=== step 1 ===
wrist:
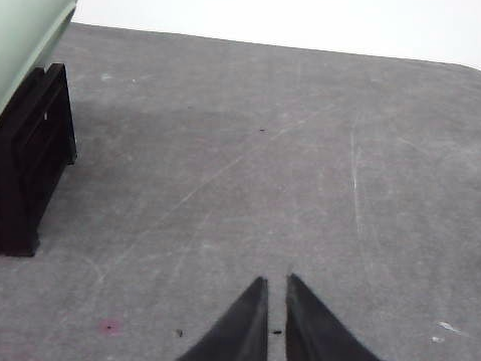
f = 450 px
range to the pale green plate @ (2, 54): 209 mm
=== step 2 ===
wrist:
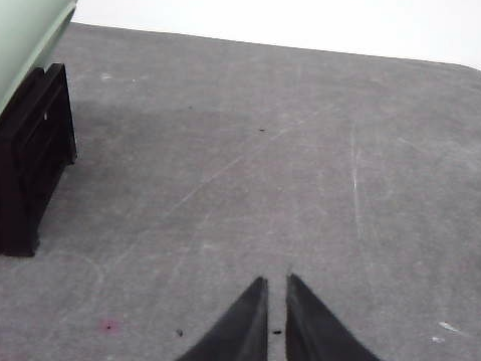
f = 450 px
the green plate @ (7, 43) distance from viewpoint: 209 mm
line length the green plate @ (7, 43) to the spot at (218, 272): 165 mm
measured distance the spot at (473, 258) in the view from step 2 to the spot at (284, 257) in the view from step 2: 138 mm
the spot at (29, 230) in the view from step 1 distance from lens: 278 mm
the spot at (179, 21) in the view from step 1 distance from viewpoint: 671 mm
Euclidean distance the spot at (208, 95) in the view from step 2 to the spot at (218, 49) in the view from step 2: 170 mm
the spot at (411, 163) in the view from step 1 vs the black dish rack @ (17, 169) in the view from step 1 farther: the spot at (411, 163) in the view from step 1
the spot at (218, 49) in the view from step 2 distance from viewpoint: 652 mm
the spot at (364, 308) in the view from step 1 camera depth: 269 mm
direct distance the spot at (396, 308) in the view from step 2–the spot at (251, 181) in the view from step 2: 155 mm
